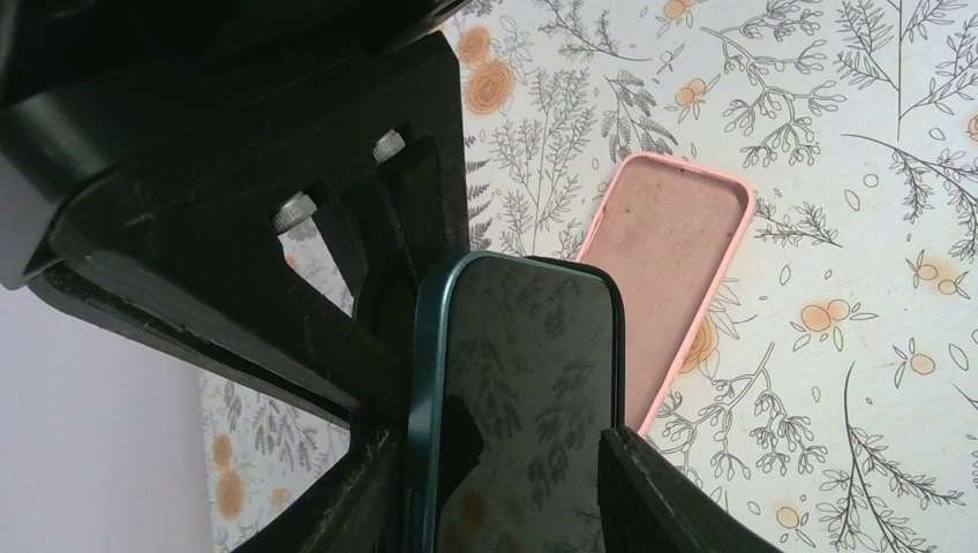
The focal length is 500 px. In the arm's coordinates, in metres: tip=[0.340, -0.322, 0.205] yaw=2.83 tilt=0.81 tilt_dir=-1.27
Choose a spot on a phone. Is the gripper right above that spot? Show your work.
Phone: pixel (518, 394)
Going straight down, the gripper lands at: (528, 448)
Error right in the image: about 0.000 m
Error up in the image: about 0.010 m
Image right, in the arm's axes = (cos(yaw), sin(yaw)) = (cos(2.83), sin(2.83)) = (-0.952, 0.307)
Image up, in the arm's axes = (-sin(yaw), cos(yaw)) = (-0.307, -0.952)
Move = error right * image right + error up * image up = 0.000 * (-0.952, 0.307) + 0.010 * (-0.307, -0.952) = (-0.003, -0.010) m
Goal = tip + move = (0.340, -0.322) + (-0.003, -0.010) = (0.337, -0.332) m
Distance to move = sqrt((-0.003)^2 + (-0.010)^2) = 0.010 m
Lined up (within 0.02 m)? 0.010 < 0.02, so yes
